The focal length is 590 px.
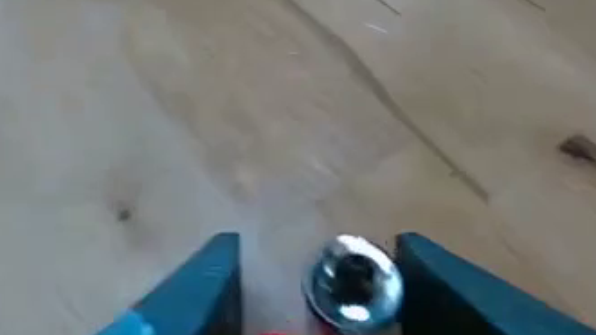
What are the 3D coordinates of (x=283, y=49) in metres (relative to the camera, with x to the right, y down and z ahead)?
(-0.004, -0.028, 0.139)

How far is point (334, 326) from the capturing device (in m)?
0.100

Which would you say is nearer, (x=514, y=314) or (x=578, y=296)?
(x=514, y=314)

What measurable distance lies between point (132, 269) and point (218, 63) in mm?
53

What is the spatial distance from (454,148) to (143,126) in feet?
0.222

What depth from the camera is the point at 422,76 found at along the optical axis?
13.5cm

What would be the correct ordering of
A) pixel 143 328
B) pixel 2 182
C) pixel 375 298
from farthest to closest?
pixel 2 182
pixel 375 298
pixel 143 328

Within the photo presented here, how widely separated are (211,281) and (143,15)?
8.7 centimetres

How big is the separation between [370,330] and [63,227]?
0.063 metres

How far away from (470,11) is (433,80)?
0.024 metres

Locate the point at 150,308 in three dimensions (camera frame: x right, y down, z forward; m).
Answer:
(-0.019, 0.018, 0.074)

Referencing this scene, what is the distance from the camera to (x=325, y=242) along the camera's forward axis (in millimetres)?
114

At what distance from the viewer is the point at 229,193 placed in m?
0.120

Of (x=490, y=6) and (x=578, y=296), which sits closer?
(x=578, y=296)

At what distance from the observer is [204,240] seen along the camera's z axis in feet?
0.376

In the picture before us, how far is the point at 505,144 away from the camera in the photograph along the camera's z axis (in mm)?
126

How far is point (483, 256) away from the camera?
11.3 cm

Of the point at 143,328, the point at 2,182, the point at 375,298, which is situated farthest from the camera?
the point at 2,182

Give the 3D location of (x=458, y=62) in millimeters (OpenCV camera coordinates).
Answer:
(37, -24, 137)

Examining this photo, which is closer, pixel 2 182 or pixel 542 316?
pixel 542 316

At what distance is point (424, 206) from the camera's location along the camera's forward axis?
118 millimetres

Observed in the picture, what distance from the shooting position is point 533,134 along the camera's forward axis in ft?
0.417

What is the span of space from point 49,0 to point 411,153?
10.0 centimetres
